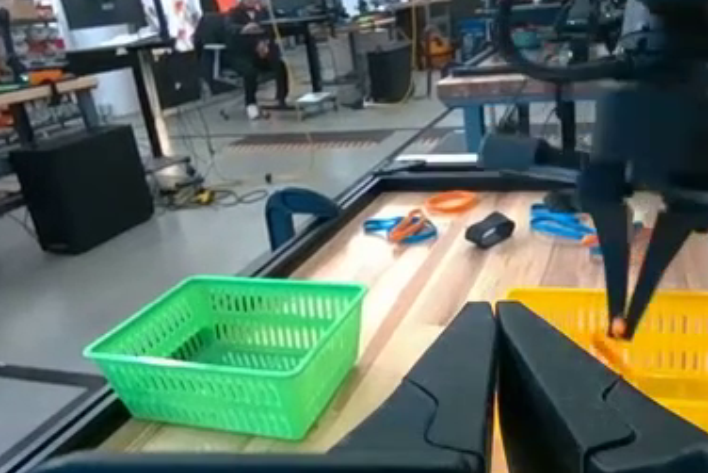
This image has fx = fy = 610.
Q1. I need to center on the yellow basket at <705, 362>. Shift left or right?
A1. Right

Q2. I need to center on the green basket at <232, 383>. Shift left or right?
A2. Left

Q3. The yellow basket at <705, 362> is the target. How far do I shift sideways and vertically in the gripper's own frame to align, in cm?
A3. Right 15.0 cm, down 15.1 cm

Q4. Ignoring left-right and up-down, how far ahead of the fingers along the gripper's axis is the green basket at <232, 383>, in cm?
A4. 20.8 cm

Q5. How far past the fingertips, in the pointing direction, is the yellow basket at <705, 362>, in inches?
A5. 8.9 in

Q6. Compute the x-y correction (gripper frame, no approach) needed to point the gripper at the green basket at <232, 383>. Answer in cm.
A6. Left 13.5 cm, down 15.4 cm

